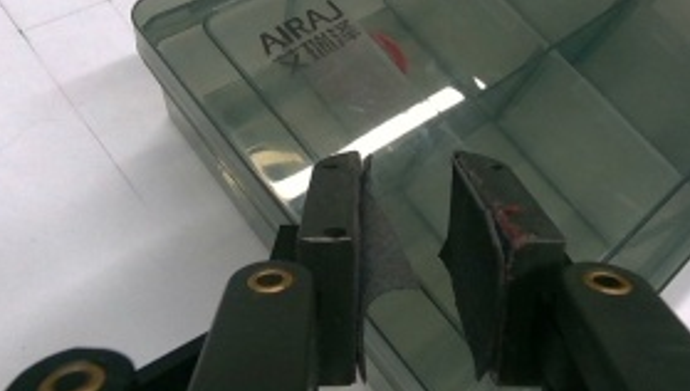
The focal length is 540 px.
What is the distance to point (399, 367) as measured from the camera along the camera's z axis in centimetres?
9.3

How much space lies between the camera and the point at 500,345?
0.261 ft

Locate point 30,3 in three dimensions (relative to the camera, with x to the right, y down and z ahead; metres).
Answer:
(-0.107, -0.065, 0.180)

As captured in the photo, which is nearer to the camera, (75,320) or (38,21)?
(75,320)

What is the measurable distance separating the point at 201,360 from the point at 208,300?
0.096 m

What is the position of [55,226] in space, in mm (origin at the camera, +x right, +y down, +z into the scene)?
(-81, 9, 152)

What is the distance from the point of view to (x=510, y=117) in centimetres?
18.7

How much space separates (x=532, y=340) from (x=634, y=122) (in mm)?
155

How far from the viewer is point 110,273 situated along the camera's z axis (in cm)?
15.0

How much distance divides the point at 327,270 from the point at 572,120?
4.74 inches

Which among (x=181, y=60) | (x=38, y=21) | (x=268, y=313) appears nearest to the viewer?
(x=268, y=313)

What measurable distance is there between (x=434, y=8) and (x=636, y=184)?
89 mm

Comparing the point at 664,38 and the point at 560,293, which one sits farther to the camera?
the point at 664,38

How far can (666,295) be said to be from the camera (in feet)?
0.593

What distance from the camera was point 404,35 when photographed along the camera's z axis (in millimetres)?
204

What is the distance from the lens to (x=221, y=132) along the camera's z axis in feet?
0.421

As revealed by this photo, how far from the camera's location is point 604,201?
0.575ft

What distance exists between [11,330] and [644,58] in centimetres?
21.5

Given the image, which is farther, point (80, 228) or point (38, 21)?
point (38, 21)

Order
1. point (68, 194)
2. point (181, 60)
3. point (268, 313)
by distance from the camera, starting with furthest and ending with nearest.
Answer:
1. point (68, 194)
2. point (181, 60)
3. point (268, 313)

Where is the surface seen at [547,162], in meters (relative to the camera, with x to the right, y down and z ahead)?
(0.071, -0.012, 0.185)

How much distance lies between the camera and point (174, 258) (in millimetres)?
155
